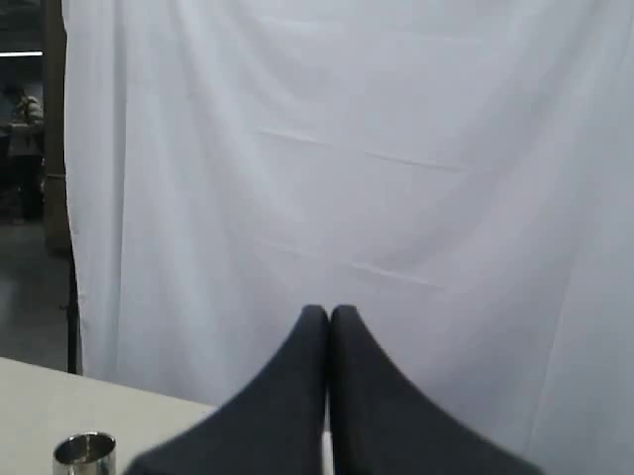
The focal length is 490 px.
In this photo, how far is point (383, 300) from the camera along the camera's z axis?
105.8cm

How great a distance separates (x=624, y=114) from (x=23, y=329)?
2.751m

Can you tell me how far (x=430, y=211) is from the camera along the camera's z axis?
3.296 feet

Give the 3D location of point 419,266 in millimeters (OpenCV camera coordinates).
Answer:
(217, 102, 1027)

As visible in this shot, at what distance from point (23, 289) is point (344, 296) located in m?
2.717

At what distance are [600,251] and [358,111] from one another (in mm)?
536

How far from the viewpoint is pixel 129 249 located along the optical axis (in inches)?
47.85

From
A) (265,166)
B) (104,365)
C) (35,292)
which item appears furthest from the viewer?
(35,292)

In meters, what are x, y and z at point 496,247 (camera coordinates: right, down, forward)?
(0.359, 0.059, 0.975)

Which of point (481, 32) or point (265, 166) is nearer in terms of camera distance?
point (481, 32)

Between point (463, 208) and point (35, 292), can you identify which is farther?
point (35, 292)

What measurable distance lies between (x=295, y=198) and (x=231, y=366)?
444mm

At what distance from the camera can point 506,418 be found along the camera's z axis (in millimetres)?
1009

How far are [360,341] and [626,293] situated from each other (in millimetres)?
1001

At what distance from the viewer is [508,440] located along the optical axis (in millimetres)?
1012

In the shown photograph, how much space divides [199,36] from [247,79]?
14.6 centimetres

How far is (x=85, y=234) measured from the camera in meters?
1.240

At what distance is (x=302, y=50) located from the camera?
40.45 inches

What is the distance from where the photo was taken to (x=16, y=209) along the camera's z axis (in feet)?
12.085

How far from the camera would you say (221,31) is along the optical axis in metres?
1.069

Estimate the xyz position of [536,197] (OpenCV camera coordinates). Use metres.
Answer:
(0.421, -0.040, 0.940)

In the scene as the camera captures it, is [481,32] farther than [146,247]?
No

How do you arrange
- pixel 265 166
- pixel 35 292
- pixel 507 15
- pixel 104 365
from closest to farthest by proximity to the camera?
pixel 507 15 → pixel 265 166 → pixel 104 365 → pixel 35 292
